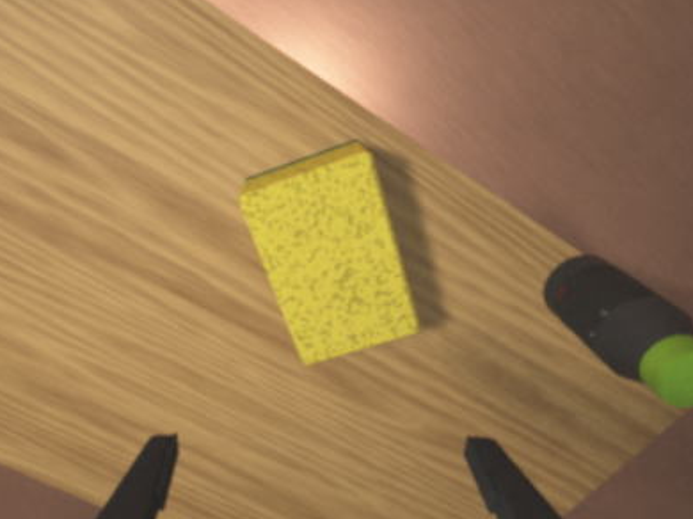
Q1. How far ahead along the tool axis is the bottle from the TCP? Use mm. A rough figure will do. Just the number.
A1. 106

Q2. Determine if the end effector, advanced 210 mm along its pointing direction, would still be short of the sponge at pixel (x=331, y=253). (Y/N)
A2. N

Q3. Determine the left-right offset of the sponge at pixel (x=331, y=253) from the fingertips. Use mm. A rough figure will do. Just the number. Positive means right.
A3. 14

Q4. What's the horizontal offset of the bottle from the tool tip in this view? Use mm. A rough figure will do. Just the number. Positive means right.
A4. 155

